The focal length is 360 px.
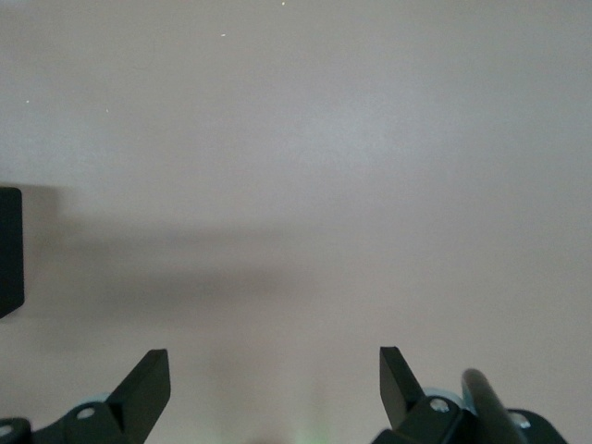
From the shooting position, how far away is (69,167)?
24.52 inches

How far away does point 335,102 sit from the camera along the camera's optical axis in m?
0.61

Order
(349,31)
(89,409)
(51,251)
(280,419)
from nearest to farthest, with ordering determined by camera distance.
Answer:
(89,409) → (349,31) → (51,251) → (280,419)

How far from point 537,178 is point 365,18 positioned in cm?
41.0

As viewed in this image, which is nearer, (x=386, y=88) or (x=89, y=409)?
(x=89, y=409)

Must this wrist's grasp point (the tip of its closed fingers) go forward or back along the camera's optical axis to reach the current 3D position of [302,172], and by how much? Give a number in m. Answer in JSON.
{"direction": "forward", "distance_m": 0.462}

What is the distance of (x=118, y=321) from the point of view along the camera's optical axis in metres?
0.66

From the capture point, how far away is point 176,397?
26.88 inches

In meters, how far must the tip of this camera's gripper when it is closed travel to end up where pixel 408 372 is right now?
0.06

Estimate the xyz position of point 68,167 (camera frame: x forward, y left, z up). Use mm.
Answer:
(623, 403, 98)

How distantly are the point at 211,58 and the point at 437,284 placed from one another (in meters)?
0.56

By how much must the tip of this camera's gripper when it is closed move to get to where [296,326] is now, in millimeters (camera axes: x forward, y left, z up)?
(501, -7, -133)

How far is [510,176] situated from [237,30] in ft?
1.75

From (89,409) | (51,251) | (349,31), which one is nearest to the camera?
(89,409)

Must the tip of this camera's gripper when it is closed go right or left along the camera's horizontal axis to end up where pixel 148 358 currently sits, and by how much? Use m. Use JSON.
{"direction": "left", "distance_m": 0.057}

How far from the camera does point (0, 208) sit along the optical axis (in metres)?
0.57

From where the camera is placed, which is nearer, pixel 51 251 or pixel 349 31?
pixel 349 31

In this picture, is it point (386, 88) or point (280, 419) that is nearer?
point (386, 88)

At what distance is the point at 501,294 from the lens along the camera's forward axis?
0.66 metres

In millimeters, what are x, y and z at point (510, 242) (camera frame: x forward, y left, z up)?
(645, -384, -35)

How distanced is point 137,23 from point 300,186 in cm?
38.4

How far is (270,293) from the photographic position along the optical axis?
0.66 metres

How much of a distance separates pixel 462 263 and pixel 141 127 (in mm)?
619

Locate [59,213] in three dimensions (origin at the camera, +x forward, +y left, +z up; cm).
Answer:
(63.3, 42.6, 1.8)

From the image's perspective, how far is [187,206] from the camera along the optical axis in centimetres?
63.3

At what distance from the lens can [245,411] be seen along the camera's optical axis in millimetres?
688

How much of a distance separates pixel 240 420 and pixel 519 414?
27.71 inches
